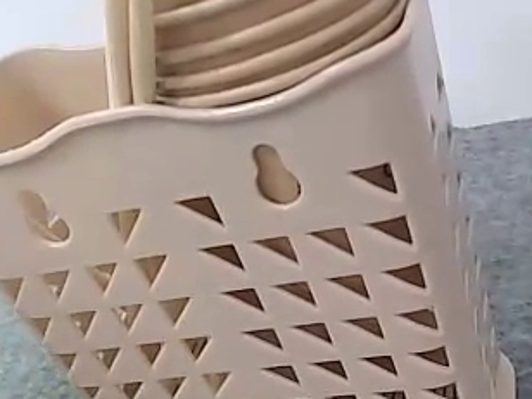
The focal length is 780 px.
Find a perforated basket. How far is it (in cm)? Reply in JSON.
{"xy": [218, 315], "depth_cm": 23.9}
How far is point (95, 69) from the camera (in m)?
0.253
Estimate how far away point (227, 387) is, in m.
0.263
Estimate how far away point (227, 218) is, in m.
0.212
